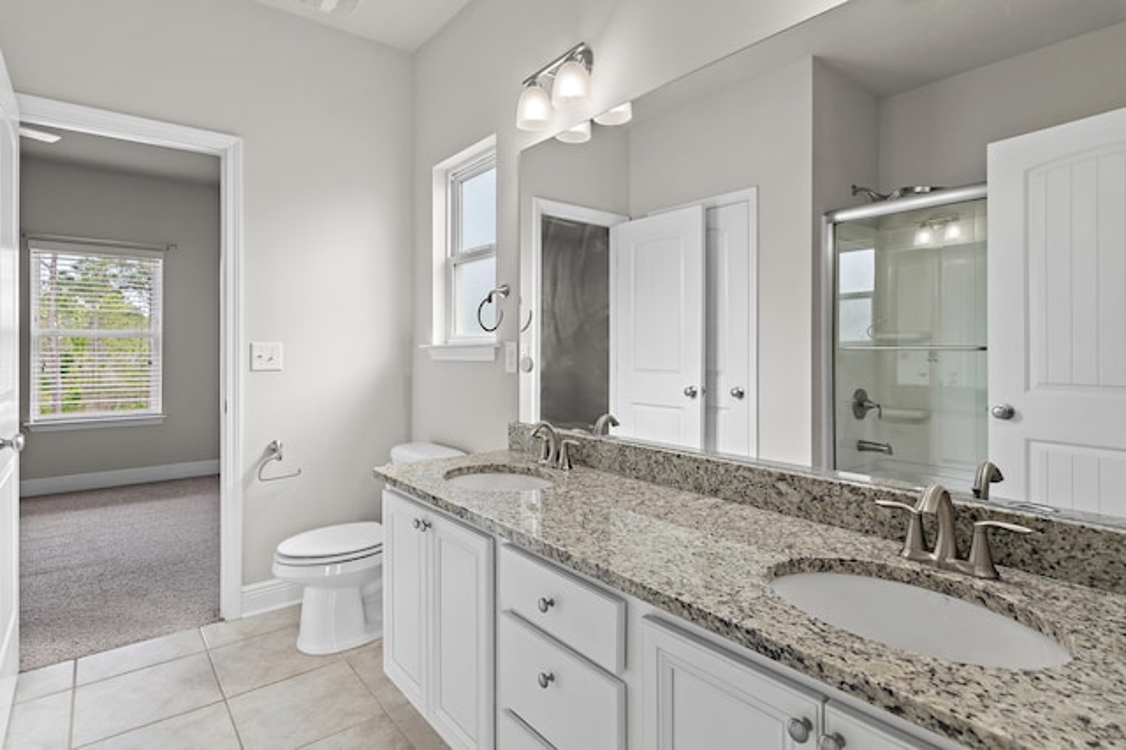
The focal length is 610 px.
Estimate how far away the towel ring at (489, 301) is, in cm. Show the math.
Opposite edges: (498, 285), (487, 333)
Real size ≈ 19.8 cm
Apparent size = sqrt((498 - 487)^2 + (333 - 285)^2) = 49 px
Distance = focal length * real size / apparent size = 610 * 19.8 / 49 = 246.5 cm
